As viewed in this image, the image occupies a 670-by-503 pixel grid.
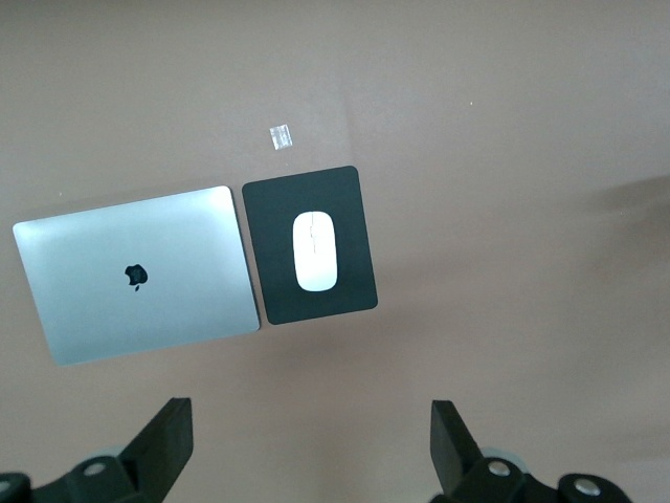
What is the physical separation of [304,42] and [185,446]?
20.48 inches

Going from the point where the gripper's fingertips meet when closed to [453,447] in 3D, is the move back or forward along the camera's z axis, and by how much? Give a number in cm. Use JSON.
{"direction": "back", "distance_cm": 4.8}

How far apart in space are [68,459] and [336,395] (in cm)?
42.1

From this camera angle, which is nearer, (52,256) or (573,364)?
(52,256)

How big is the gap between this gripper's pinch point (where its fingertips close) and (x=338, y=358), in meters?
0.45

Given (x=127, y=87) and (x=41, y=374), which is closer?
(x=127, y=87)

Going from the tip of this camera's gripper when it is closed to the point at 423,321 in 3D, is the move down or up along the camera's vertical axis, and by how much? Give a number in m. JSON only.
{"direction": "down", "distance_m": 0.034}

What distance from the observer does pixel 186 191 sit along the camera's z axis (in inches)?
21.92

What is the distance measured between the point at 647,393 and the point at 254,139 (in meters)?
0.71

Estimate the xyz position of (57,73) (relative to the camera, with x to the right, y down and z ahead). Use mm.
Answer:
(-368, -238, 527)

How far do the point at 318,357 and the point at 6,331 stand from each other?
451 millimetres

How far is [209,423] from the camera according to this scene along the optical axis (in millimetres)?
613

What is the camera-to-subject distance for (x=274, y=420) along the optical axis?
0.62 meters

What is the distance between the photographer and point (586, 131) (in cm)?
56.2

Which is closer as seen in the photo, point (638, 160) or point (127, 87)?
point (127, 87)

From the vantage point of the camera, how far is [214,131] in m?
0.55

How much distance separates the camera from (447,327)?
601 mm

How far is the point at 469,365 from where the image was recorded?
61.2 cm

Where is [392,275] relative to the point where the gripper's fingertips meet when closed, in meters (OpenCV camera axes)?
(0.088, -0.035, 0.422)

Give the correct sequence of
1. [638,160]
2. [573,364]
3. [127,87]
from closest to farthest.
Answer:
[127,87] → [638,160] → [573,364]

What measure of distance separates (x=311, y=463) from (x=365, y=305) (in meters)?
0.27

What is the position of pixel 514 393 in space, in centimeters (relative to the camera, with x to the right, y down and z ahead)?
(27.2, 21.2, 62.2)

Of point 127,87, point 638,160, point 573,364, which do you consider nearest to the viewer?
point 127,87

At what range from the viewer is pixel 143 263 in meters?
0.56

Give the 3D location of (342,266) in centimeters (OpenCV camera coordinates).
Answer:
(0.7, 1.5, 58.1)

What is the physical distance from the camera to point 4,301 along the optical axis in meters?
0.57

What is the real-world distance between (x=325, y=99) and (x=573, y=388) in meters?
0.57
